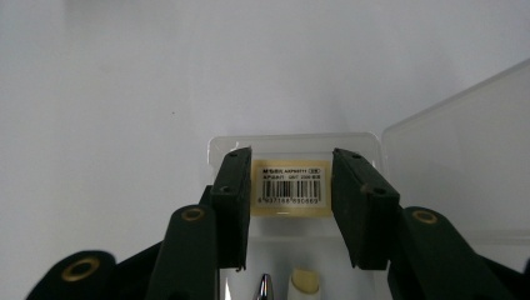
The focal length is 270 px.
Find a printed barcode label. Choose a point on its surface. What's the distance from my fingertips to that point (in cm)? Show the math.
Where the fingertips would meet: pixel (286, 165), depth ≈ 11.2 cm
Printed barcode label: pixel (289, 181), depth ≈ 8.9 cm
Forward = object depth − fingertip depth = 8.9 − 11.2 = -2.3 cm
Right of the fingertips ≈ -0.1 cm
Down from the fingertips ≈ 0.4 cm
Distance = √(forward² + right² + down²) = √((-2.3)² + (-0.1)² + 0.4²) = 2.3 cm
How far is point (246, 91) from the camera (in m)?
0.149
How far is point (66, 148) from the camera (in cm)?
14.7
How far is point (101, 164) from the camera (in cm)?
14.3
